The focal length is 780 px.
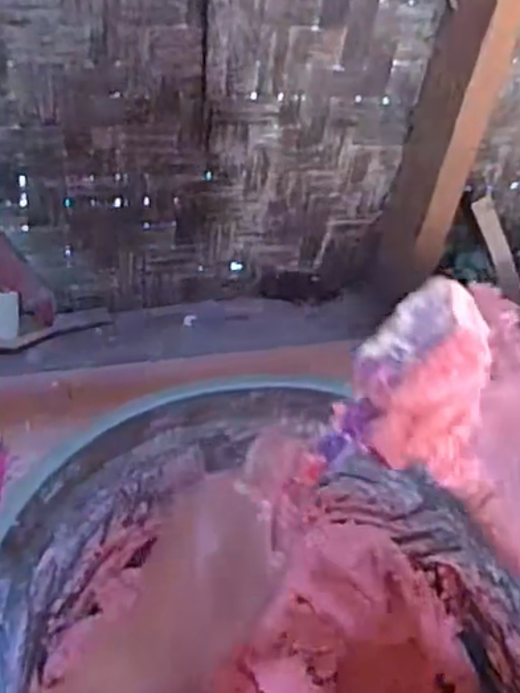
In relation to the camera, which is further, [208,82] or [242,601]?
[208,82]

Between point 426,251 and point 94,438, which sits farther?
point 426,251

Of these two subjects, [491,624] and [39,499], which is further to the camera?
[491,624]

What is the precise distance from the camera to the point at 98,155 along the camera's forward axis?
3.049 feet

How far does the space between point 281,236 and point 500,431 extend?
692 millimetres

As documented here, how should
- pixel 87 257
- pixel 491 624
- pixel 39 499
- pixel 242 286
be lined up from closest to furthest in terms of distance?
pixel 39 499 < pixel 491 624 < pixel 87 257 < pixel 242 286

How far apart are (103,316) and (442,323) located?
0.736m

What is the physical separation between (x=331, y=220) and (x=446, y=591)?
56.9 cm

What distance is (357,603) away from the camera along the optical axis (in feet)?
2.061

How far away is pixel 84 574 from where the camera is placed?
0.617 meters

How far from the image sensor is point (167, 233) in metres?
1.023

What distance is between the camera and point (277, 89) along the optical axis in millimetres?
931

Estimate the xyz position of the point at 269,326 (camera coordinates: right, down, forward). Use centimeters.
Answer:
(1.2, -2.9, 112.4)

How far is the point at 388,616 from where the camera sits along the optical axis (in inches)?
24.58

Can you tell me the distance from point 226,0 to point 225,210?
27.1cm

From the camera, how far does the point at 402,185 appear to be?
1048mm

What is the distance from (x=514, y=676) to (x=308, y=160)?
0.653 m

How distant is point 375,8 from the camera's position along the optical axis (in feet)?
2.937

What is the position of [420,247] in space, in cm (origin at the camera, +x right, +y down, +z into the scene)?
(20.7, -12.8, 103.1)

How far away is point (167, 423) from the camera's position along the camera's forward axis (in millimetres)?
628

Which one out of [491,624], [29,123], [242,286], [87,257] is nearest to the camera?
[491,624]

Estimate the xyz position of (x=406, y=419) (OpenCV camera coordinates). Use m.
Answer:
(0.072, 0.036, 0.390)

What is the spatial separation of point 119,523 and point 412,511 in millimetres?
244
